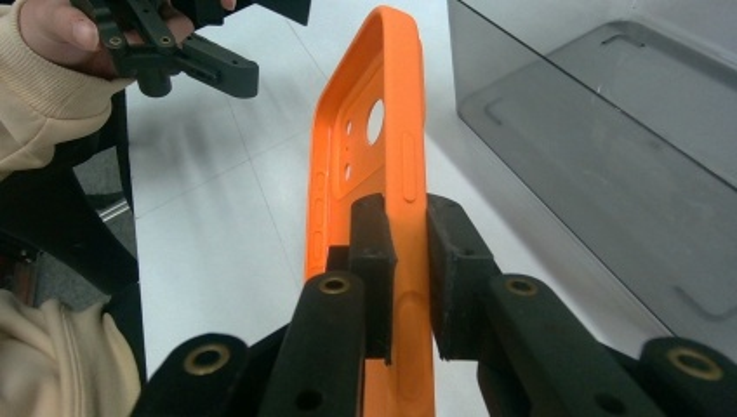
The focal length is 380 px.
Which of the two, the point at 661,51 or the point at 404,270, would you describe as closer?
the point at 404,270

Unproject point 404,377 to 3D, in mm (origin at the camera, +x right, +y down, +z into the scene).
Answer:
(8, 35, 78)

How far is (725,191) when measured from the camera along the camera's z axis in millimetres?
118

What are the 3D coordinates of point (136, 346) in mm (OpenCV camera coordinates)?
(-230, 138, 373)

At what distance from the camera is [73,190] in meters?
0.434

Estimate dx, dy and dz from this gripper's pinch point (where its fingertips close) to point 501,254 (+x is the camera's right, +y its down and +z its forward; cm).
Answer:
(7.1, 2.1, 11.3)

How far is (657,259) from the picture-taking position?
16.5 cm

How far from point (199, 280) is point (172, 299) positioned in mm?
22

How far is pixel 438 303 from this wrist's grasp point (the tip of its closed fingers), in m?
0.038

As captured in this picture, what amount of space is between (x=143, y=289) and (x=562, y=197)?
287 millimetres

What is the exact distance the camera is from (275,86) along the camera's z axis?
0.364m

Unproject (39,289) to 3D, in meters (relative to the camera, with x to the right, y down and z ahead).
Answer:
(-1.173, 0.292, 1.339)

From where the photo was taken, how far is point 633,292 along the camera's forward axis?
196 mm

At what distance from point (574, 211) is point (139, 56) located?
0.807 feet

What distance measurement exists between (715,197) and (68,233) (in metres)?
0.573

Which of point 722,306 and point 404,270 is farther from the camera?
point 722,306

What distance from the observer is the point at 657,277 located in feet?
0.563

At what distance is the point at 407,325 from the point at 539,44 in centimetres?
28.7

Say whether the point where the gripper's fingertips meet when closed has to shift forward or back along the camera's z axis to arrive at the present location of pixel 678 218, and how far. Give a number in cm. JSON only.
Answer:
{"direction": "forward", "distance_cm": 2.9}

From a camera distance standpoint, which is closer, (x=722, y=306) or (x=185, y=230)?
(x=722, y=306)

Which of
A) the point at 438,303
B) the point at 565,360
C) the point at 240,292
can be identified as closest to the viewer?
the point at 565,360

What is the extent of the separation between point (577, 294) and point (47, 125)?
384 millimetres

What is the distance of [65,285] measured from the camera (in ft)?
4.310

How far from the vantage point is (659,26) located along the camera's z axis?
0.946ft

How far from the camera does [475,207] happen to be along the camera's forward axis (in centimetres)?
24.6

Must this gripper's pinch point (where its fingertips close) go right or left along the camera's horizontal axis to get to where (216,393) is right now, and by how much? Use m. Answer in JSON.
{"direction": "left", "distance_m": 0.029}

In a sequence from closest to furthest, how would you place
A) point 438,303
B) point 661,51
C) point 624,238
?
point 438,303 → point 624,238 → point 661,51
